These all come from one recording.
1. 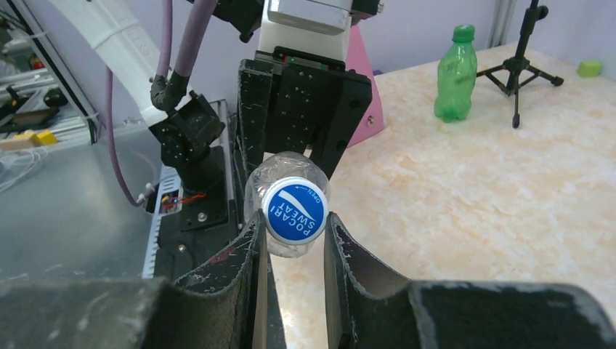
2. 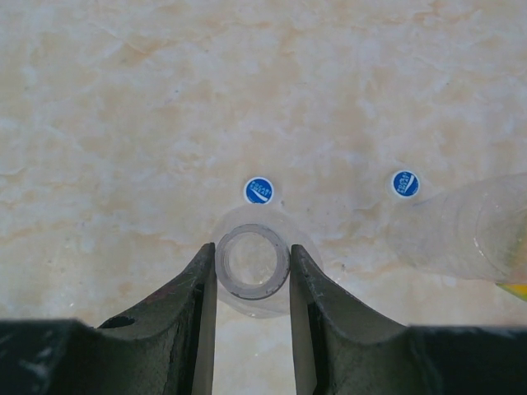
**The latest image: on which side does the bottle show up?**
Right

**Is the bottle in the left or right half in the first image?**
Right

